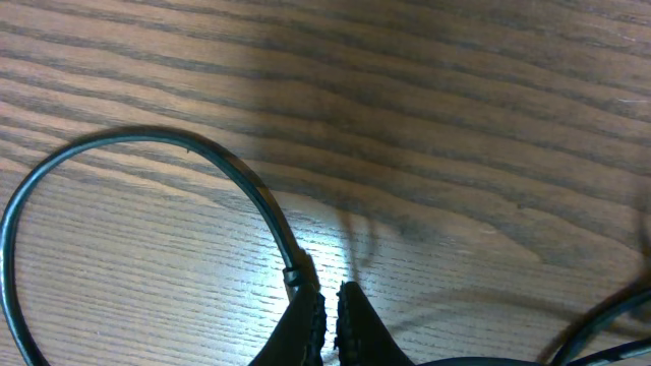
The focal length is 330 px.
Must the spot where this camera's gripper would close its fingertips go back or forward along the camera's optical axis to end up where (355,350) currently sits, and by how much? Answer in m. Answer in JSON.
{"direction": "back", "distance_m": 0.036}

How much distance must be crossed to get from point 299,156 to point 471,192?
71mm

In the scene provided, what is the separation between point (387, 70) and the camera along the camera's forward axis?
0.125 metres

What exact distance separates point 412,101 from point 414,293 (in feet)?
0.265

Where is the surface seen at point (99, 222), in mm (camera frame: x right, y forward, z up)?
(-100, 144, -17)

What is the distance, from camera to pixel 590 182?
129mm

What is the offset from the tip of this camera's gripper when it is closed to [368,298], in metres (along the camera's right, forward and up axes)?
(0.019, 0.048, -0.016)

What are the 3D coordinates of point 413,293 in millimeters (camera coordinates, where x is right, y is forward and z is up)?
(37, 142, -48)

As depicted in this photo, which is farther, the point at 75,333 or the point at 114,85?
the point at 75,333

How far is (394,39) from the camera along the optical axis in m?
0.123

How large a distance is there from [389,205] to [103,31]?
0.435 feet

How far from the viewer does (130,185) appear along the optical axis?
0.458 ft

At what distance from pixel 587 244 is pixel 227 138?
154mm

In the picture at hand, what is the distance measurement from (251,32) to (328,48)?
3.0 cm

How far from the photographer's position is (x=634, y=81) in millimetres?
122

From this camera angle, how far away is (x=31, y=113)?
0.136 metres

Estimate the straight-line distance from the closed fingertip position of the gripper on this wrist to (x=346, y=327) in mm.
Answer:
28

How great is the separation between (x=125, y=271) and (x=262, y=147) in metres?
0.086

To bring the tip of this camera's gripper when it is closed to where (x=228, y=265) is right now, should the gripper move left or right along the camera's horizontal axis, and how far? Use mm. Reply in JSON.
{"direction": "left", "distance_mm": 42}

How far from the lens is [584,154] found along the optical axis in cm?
12.7

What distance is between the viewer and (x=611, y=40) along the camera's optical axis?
11.9 cm

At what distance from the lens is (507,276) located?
139 millimetres

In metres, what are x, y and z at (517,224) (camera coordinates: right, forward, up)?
(0.078, 0.134, -0.017)

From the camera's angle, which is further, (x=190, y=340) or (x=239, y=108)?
(x=190, y=340)

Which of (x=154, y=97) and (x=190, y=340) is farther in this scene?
(x=190, y=340)
